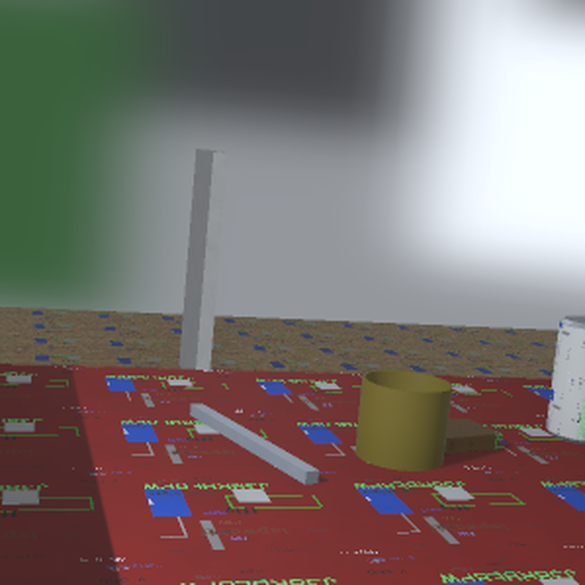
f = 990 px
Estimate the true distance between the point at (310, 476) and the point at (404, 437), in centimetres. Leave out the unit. 10.1
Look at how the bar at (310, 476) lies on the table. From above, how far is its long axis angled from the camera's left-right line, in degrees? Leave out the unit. 57
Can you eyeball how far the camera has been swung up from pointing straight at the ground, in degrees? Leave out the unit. 82
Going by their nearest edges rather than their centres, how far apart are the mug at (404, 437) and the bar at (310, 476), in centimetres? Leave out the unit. 7.4
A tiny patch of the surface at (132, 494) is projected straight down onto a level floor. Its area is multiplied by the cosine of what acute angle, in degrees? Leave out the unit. 0
